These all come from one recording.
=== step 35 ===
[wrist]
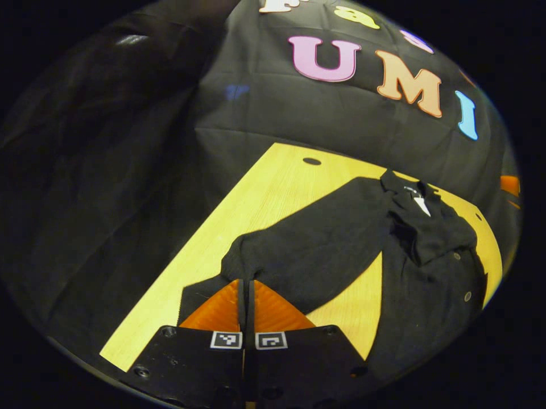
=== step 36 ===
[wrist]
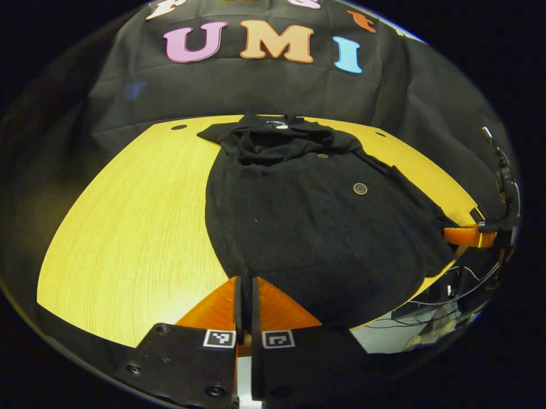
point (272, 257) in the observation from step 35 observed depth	19cm
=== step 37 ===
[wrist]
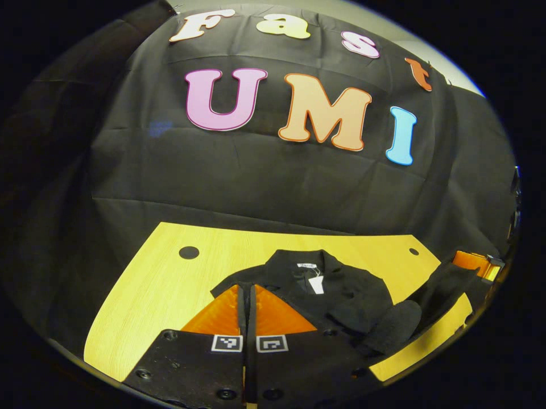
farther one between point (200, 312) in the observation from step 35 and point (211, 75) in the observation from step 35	Point (211, 75) in the observation from step 35
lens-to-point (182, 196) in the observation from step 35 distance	77cm
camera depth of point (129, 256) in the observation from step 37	70cm
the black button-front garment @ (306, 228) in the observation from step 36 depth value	18cm
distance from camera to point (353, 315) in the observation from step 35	14cm
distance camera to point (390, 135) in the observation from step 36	69cm
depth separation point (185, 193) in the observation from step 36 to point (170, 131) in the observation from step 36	22cm
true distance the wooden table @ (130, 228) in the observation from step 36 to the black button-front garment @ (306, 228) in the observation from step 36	20cm
